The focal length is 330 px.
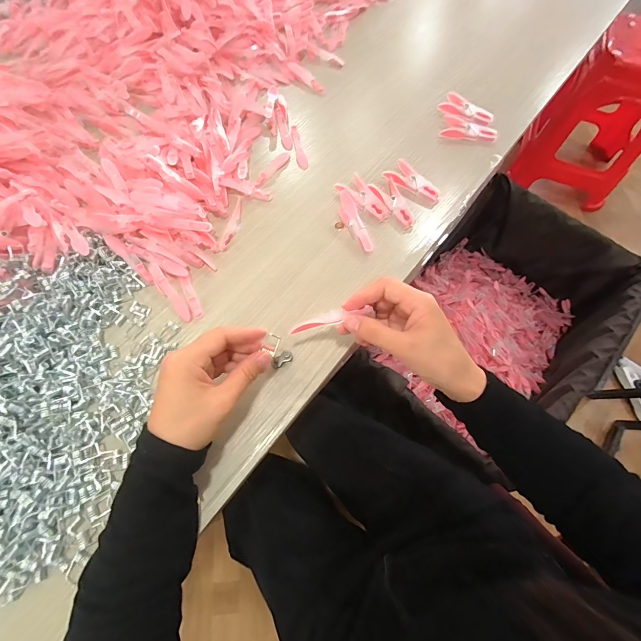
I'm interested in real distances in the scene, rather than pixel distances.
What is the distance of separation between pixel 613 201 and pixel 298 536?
1.60m

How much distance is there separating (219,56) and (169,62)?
0.08m

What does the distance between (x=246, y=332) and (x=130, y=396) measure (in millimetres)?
149

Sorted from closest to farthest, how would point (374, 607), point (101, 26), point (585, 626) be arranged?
point (585, 626) → point (374, 607) → point (101, 26)

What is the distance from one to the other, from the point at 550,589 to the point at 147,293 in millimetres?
443

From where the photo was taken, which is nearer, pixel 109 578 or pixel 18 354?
pixel 109 578

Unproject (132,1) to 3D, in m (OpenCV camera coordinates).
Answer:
(-0.286, -0.486, 0.526)

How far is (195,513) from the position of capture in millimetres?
288

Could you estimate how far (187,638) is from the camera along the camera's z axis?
29.85 inches

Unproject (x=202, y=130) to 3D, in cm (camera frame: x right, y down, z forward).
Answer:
(-15.6, -25.1, 45.1)

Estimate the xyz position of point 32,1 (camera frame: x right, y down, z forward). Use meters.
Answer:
(-0.498, -0.553, 0.602)

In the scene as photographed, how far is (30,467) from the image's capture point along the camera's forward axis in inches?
11.80

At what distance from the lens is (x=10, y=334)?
1.102ft

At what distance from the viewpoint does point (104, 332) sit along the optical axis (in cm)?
36.6

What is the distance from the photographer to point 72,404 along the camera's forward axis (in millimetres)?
327

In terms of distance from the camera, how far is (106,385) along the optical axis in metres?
0.34

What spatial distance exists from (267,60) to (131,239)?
1.208ft

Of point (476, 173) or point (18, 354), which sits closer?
point (18, 354)

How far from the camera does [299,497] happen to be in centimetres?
58.2

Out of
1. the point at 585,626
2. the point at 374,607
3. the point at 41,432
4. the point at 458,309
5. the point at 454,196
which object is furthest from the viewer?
the point at 458,309

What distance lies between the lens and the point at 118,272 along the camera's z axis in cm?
38.9

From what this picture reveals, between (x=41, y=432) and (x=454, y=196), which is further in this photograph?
(x=454, y=196)

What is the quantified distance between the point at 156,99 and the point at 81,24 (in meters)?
0.19
